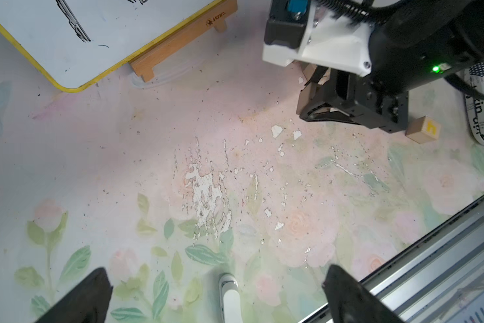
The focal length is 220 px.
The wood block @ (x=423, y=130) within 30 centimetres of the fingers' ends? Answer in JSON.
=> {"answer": false}
